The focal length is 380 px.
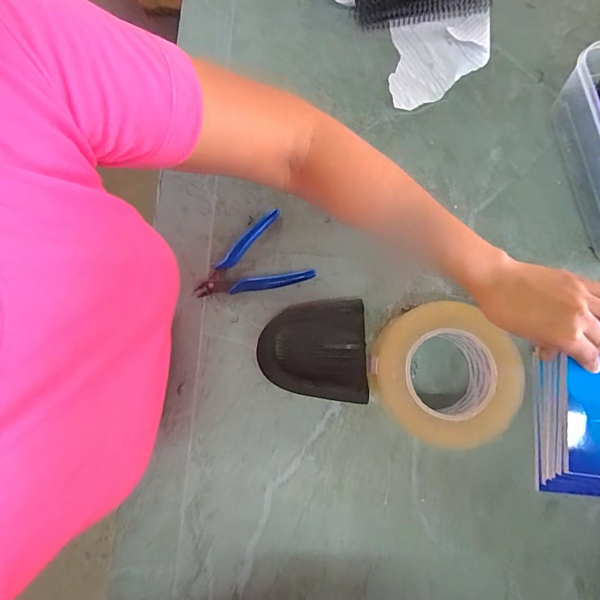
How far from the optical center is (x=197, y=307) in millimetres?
403

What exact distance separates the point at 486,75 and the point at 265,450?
49.8cm

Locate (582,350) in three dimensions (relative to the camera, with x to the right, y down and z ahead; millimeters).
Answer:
(230, 42, 308)

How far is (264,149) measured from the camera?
269 mm

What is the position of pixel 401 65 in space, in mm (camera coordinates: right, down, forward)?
(123, -284, 456)

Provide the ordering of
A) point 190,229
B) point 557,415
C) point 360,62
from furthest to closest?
point 360,62, point 190,229, point 557,415

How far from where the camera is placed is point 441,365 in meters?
0.39

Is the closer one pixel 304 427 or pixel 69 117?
pixel 69 117

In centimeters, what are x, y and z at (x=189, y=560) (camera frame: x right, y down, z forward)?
(-10.5, 24.7, 36.4)

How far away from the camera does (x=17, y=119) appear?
0.17 m

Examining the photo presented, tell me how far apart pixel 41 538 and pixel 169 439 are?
6.46 inches

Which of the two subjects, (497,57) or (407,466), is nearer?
(407,466)

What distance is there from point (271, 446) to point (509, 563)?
0.25 metres

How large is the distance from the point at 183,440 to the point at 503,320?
32.3 cm

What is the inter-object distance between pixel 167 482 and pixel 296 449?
12.9 centimetres

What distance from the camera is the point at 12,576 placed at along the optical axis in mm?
209

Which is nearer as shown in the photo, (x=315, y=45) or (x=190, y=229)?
(x=190, y=229)

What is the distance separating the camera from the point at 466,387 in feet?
1.25

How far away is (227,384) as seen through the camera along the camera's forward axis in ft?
1.28

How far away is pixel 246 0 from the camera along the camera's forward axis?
1.554ft

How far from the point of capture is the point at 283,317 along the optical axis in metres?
0.38

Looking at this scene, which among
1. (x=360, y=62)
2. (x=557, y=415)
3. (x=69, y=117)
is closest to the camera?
(x=69, y=117)

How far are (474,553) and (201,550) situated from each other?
0.26m
